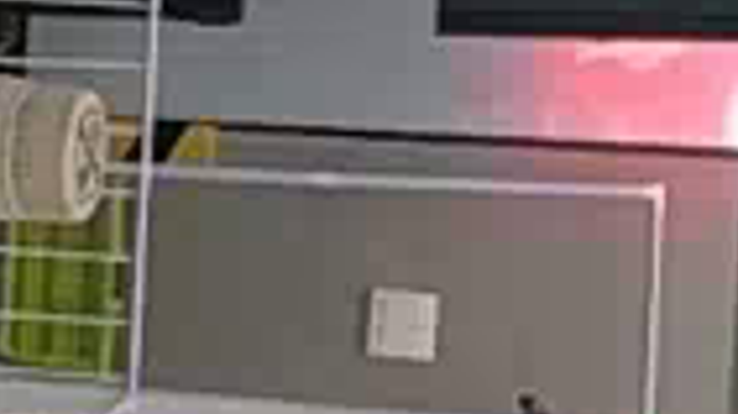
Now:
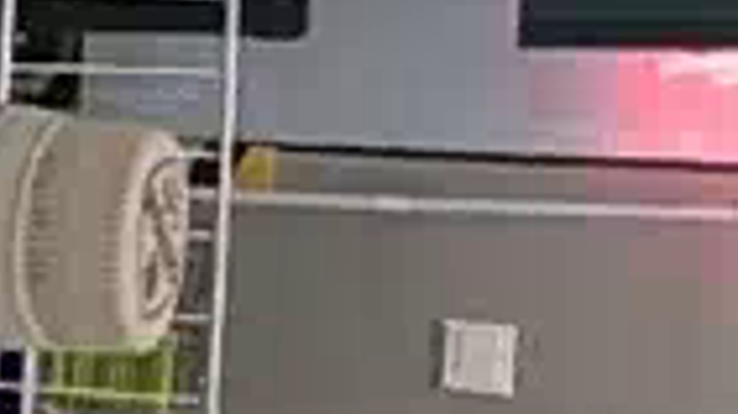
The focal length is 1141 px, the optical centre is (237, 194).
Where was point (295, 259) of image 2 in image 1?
[239, 230]
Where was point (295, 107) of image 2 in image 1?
[235, 89]
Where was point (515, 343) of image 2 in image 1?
[436, 311]
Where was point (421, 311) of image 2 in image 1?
[351, 280]
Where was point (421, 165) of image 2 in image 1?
[351, 144]
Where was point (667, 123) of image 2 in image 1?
[585, 106]
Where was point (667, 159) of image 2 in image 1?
[580, 140]
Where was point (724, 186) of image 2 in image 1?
[640, 165]
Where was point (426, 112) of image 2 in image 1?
[356, 94]
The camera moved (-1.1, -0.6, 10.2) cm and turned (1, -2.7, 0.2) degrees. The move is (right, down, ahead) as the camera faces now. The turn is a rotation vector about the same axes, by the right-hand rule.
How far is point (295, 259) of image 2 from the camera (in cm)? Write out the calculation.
Match in image 1: (239, 230)
Lens distortion: small
With the camera's turn undone = (239, 230) rotated by (-1, 2.7, -0.2) degrees = (293, 250)
Disparity in y = 250 - 259 = -9 px, too small to triangulate
Depth by eye ≈ 203.0 cm
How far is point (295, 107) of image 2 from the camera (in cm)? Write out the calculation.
Match in image 1: (235, 89)
Lens distortion: small
With the camera's turn undone = (235, 89) rotated by (-1, 2.7, -0.2) degrees = (288, 109)
Disparity in x = 288 - 295 = -7 px, too small to triangulate
Depth by eye ≈ 204.9 cm
